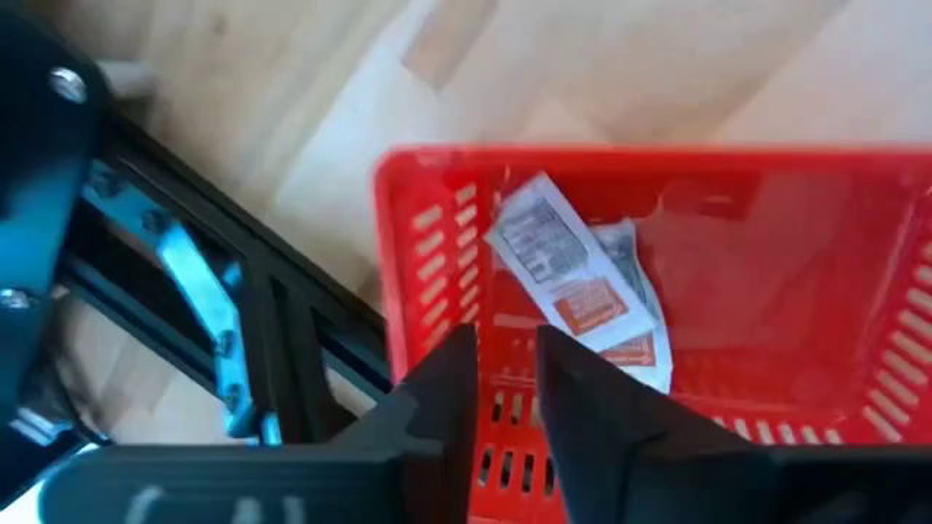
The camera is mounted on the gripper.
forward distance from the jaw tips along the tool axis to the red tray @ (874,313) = 3.6 cm
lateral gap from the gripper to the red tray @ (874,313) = 11.6 cm to the right
